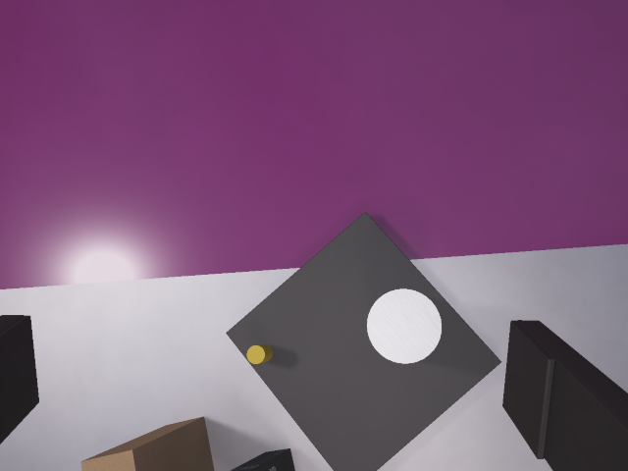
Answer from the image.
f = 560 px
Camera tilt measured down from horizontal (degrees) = 78
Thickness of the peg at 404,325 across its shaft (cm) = 5
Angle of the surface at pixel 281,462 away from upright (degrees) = 19
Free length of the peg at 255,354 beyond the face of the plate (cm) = 3
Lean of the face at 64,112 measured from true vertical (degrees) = 90
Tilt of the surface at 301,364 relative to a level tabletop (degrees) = 0
